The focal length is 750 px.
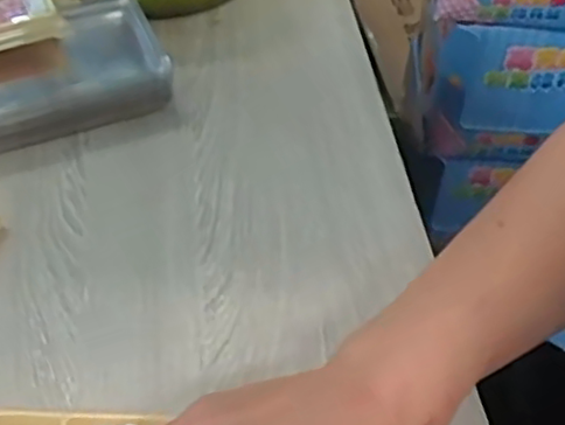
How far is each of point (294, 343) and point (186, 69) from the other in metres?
0.23

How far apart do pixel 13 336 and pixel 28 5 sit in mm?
212

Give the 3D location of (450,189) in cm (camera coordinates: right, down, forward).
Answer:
(14.9, -2.0, 67.1)

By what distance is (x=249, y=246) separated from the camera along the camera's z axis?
1.382 feet

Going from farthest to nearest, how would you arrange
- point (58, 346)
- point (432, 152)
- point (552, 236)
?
1. point (432, 152)
2. point (58, 346)
3. point (552, 236)

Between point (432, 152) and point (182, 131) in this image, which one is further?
point (432, 152)

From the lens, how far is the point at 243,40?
54.3 cm

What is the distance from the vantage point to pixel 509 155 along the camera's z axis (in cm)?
63.3

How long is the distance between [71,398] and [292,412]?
137mm

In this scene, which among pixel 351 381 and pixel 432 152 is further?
pixel 432 152

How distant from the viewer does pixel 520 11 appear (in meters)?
0.53

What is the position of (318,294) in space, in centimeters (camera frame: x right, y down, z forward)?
(1.9, 4.4, 40.1)

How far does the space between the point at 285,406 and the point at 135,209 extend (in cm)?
19.9

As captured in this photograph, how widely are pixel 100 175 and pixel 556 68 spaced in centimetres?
34.5

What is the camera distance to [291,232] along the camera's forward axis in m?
0.43

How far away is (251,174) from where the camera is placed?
1.518 ft

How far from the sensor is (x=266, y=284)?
405 millimetres

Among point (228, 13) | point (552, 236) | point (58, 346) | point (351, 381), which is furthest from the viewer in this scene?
point (228, 13)

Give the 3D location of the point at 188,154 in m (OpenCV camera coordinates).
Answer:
(-0.059, -0.037, 0.471)

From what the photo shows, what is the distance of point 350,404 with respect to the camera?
272 mm

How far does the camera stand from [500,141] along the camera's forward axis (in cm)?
61.9

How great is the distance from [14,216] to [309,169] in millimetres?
179

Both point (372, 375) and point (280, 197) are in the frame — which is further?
point (280, 197)
